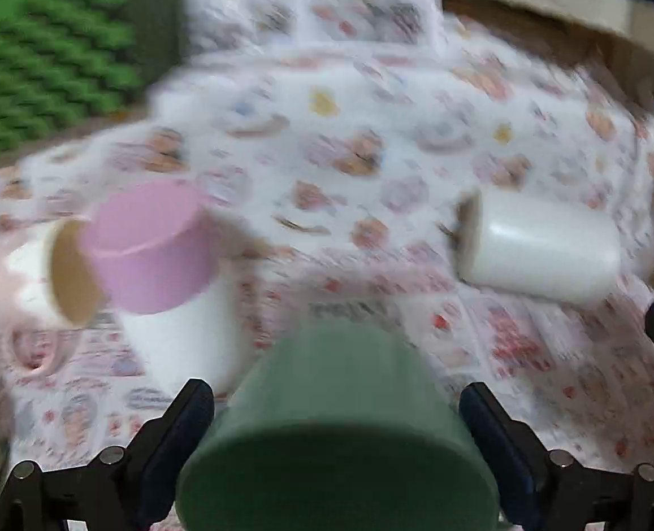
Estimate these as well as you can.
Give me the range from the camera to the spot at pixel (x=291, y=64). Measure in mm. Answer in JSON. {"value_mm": 196}
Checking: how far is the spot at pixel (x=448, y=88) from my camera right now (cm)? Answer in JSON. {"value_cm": 19.9}
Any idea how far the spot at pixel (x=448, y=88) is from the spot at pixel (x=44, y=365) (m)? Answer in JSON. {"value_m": 0.336}
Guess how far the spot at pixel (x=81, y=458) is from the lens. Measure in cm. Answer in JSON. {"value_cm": 14.4}
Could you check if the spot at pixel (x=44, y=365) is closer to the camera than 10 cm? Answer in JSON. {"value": false}
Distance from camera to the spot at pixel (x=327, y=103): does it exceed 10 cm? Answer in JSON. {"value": true}
